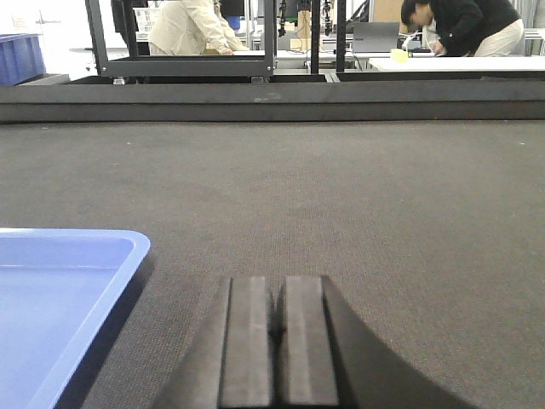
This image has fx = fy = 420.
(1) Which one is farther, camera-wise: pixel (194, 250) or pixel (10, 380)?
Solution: pixel (194, 250)
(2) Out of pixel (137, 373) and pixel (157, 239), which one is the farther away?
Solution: pixel (157, 239)
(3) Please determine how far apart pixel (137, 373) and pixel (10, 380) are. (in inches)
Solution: 3.4 inches
